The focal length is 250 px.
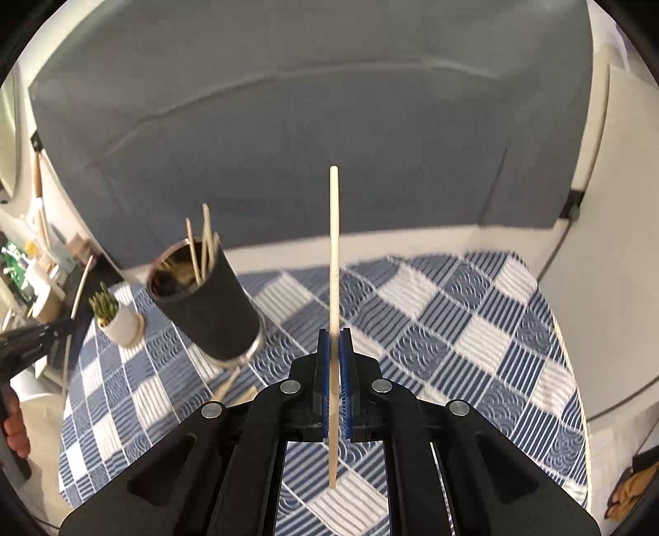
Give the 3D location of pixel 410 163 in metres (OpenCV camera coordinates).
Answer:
(0.130, -0.175, 0.361)

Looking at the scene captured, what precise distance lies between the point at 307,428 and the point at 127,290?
2.029 feet

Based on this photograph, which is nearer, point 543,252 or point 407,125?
point 407,125

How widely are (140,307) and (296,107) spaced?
49.0 cm

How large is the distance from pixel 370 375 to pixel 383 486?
0.24m

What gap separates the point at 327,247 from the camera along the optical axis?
48.0 cm

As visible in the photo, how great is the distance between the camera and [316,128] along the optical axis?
0.32 meters

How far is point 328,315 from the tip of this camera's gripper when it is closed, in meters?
0.26

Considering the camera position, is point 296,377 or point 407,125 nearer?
point 296,377

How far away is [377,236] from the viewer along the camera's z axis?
1.575 feet

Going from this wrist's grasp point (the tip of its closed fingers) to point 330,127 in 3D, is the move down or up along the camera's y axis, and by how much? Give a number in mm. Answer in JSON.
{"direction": "up", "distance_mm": 245}

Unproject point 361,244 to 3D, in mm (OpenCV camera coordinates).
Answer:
(62, -56, 473)

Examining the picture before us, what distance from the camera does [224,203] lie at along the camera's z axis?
411 millimetres

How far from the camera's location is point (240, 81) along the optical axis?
10.05 inches

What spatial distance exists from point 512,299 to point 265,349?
411 millimetres

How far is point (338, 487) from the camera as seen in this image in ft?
0.72

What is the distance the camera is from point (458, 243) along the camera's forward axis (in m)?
0.49

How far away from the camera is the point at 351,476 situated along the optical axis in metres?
0.23

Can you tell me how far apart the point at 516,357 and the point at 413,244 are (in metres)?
0.29

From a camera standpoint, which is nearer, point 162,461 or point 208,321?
point 162,461

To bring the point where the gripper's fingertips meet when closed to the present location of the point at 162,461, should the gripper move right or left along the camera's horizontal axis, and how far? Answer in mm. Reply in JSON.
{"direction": "left", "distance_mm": 46}

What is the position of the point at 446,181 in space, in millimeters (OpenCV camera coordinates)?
(202, -159, 381)

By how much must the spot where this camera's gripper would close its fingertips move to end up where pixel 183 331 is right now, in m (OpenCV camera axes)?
(-0.182, 0.035, 0.147)

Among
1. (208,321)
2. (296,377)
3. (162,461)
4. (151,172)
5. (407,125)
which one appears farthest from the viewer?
(151,172)

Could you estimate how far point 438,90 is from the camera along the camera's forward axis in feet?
0.86

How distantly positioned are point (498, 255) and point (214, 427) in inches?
18.95

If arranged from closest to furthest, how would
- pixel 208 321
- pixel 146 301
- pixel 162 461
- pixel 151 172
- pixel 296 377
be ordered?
pixel 162 461 < pixel 296 377 < pixel 208 321 < pixel 151 172 < pixel 146 301
